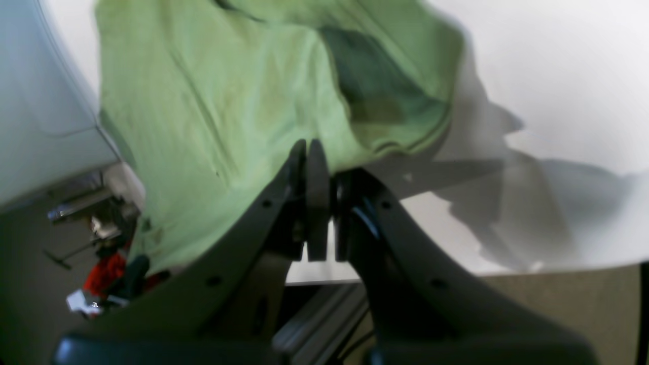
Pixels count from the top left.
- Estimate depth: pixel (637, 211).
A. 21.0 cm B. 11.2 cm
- B
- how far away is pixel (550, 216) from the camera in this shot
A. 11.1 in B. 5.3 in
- B
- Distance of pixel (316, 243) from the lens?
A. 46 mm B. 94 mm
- B
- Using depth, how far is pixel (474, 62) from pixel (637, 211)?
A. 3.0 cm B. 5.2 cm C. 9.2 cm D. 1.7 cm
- C
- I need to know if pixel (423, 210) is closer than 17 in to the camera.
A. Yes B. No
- A
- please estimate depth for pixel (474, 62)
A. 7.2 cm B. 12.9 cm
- B
